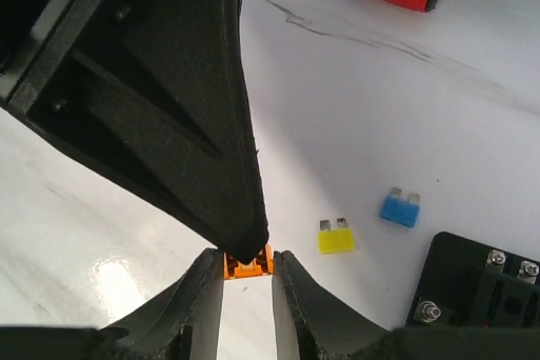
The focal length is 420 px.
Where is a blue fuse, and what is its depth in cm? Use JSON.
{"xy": [398, 211], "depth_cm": 22.3}
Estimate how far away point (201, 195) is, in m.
0.126
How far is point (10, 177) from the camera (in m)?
0.283
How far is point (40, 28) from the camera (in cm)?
10.0
